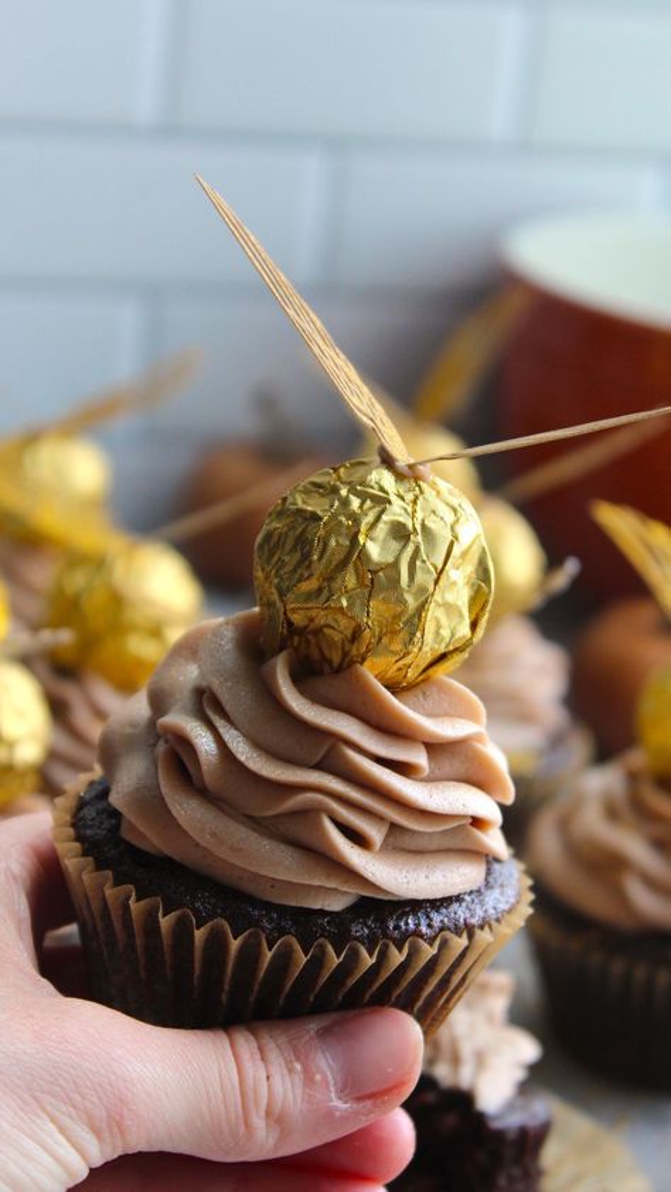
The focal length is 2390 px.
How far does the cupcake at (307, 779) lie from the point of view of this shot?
Close to 338 mm.

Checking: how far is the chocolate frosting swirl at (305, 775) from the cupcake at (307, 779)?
About 1 mm, straight-line.

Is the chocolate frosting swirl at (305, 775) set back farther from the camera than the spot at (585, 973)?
no

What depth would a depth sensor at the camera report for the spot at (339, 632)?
337 mm, roughly.

